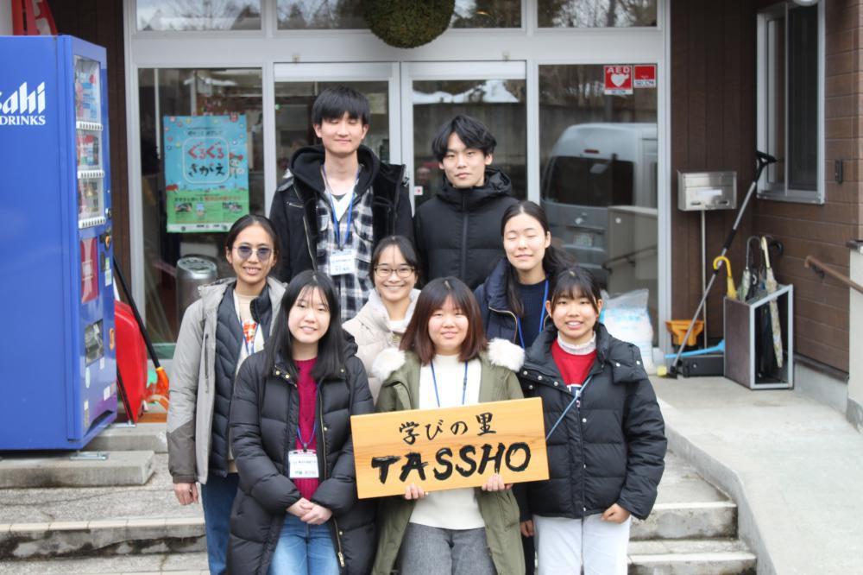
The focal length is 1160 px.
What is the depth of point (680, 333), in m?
8.531
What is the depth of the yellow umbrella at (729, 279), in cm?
828.9
